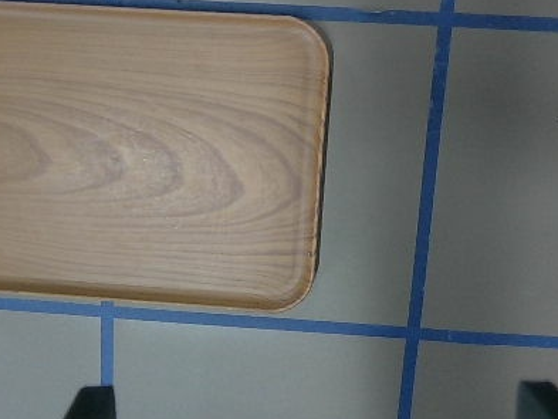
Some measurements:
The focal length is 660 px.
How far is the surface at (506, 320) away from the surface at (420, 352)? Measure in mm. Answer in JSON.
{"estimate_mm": 70}
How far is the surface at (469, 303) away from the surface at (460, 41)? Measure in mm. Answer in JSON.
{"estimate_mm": 198}
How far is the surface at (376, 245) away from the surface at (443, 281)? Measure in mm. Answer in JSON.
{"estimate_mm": 59}
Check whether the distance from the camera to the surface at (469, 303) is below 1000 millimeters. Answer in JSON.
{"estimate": true}
